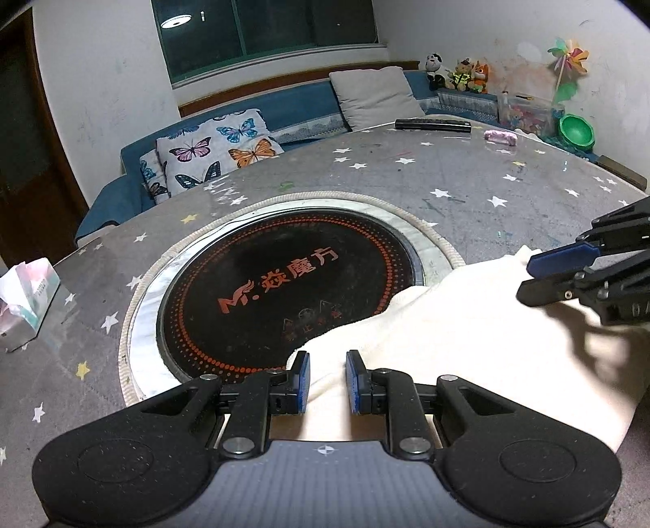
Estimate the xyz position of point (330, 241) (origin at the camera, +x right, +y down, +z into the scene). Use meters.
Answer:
(0.002, -0.042, 0.291)

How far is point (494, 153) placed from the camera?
416mm

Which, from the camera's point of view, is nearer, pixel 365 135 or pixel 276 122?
pixel 365 135

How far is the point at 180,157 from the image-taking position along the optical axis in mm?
1255

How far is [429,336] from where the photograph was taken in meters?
0.16

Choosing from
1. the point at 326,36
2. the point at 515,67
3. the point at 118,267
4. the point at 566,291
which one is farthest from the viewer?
the point at 326,36

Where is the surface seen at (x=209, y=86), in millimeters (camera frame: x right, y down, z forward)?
(-891, -1501, 1792)

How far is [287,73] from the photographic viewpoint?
202.7 cm

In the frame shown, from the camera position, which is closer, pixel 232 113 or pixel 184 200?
pixel 184 200

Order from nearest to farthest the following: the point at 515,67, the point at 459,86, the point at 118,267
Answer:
the point at 118,267 < the point at 515,67 < the point at 459,86

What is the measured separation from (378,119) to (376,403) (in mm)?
2010

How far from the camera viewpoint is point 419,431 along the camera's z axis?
0.07m

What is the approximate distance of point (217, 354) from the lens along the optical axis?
208mm

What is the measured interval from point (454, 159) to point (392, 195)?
16.4 centimetres

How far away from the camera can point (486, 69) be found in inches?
61.78

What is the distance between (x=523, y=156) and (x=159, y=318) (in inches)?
22.30

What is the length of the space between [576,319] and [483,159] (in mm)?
340

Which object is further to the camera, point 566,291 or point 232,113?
point 232,113

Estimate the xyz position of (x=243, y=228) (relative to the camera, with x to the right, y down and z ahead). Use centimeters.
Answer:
(-9.6, -6.5, 33.6)

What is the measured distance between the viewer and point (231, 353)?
0.676 feet

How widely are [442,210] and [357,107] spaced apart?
176.6cm

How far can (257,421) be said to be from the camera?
0.07 metres

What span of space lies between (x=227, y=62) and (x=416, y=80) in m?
1.54
